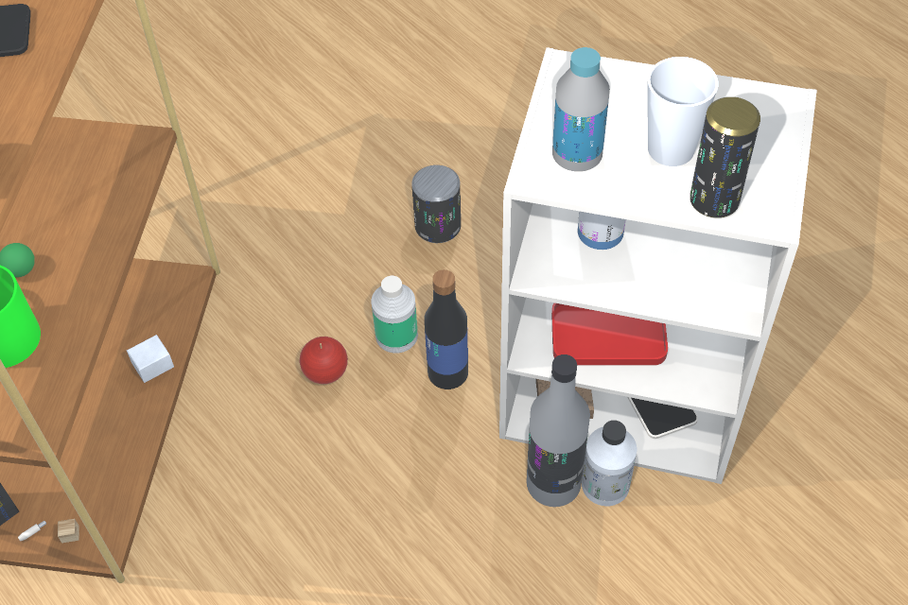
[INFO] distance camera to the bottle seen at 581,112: 132 cm
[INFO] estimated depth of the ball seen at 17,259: 155 cm
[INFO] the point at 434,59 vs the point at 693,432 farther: the point at 434,59
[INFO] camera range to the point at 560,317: 170 cm
